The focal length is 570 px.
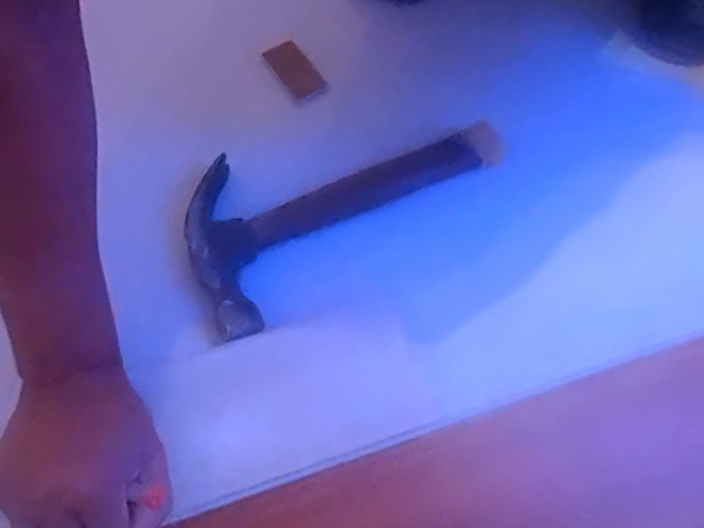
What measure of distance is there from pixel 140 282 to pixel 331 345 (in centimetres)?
17.0

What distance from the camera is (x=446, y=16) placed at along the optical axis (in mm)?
619

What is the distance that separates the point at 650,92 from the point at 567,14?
0.445 feet

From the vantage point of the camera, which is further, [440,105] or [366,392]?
[440,105]

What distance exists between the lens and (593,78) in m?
0.573

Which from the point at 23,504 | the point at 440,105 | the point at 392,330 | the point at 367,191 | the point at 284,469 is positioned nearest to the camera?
the point at 23,504

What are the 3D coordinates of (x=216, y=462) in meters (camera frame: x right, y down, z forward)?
(-0.094, 0.136, 0.388)

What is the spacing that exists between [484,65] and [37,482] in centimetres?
52.9

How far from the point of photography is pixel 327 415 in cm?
41.1

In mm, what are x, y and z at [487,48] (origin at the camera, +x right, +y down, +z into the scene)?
(142, -227, 599)

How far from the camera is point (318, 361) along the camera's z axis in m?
0.427

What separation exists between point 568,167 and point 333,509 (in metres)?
0.358

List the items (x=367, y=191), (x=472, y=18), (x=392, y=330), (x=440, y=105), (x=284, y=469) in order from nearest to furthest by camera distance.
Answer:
(x=284, y=469) → (x=392, y=330) → (x=367, y=191) → (x=440, y=105) → (x=472, y=18)

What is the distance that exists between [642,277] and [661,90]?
193 millimetres

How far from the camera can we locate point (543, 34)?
61.0 cm

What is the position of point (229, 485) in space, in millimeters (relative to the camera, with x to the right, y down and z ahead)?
(-85, 151, 385)

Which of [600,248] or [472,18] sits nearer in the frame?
[600,248]

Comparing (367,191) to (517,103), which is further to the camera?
(517,103)

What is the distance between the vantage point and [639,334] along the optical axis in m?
0.477

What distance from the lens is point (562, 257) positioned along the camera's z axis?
0.488m

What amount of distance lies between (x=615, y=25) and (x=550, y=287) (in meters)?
0.313

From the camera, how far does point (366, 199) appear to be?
488 mm

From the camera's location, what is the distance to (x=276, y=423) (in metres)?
0.406
